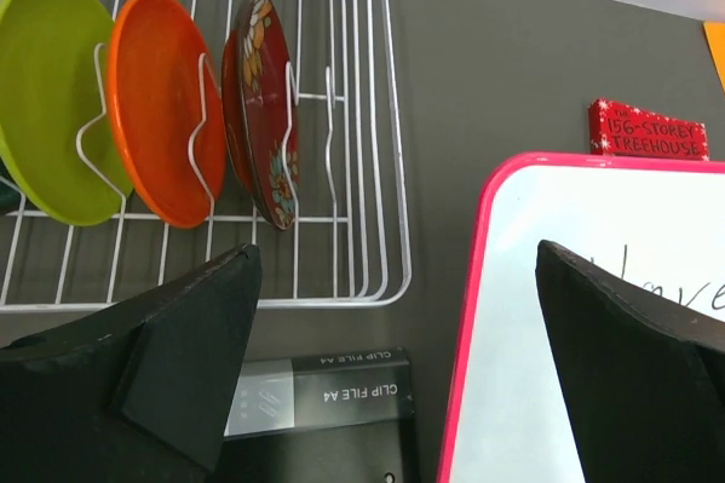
The sideways correction needed to align the end effector with the black clip file is 5.1 centimeters left.
Relative to the end effector, the lime green plate at (49, 95) falls on the left.
The off-center distance of the dish rack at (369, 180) from the gripper centerline is 2.4 centimeters left.
To center on the dark red floral plate at (269, 108), the arm must translate left.
Right now, the small red box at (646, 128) is 44.9 centimeters from the gripper tips.
To be in line with the orange plate at (164, 108), the fingertips should slide 14.5 centimeters left.
